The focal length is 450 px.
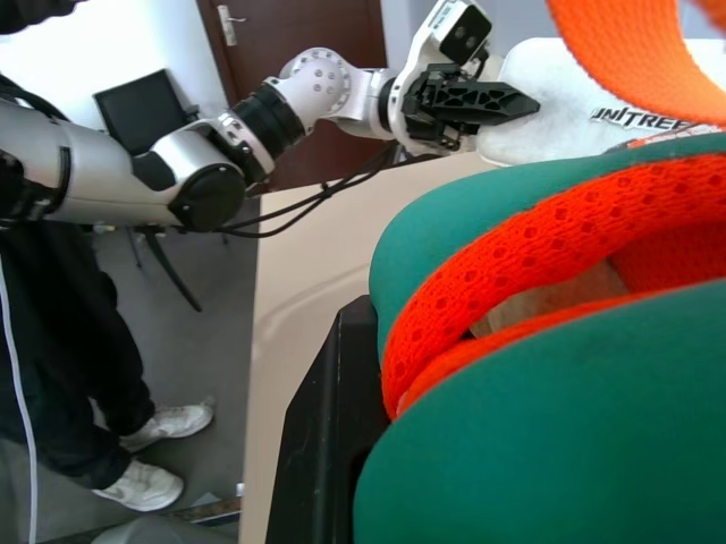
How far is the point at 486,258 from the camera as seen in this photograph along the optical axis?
0.196ft

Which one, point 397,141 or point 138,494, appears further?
point 138,494

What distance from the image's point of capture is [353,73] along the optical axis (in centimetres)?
37.7

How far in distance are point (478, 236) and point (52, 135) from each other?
1.028ft

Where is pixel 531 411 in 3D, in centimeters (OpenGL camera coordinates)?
(2.0, -1.6, -5.0)

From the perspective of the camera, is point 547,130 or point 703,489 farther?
point 547,130

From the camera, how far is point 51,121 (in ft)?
0.956

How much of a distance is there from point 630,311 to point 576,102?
0.255m

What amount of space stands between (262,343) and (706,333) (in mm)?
433

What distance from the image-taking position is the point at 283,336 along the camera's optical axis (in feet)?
1.512

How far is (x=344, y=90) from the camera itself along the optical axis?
37.4 cm

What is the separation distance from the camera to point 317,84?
365 millimetres

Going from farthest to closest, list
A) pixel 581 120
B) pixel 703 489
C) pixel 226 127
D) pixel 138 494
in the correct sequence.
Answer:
pixel 138 494 > pixel 226 127 > pixel 581 120 > pixel 703 489

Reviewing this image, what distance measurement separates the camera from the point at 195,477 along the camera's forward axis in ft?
3.084

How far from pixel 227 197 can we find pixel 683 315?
34.0 cm

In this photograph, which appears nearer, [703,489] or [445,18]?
[703,489]

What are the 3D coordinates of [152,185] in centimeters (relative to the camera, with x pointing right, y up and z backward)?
(-14.8, 6.3, -32.3)

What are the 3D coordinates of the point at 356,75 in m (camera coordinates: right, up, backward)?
(0.000, 0.166, -0.377)

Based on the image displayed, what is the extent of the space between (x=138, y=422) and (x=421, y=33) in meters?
0.950

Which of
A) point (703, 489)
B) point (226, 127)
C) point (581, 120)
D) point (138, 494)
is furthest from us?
point (138, 494)

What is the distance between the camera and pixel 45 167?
0.275 metres

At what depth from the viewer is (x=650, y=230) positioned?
0.060 m
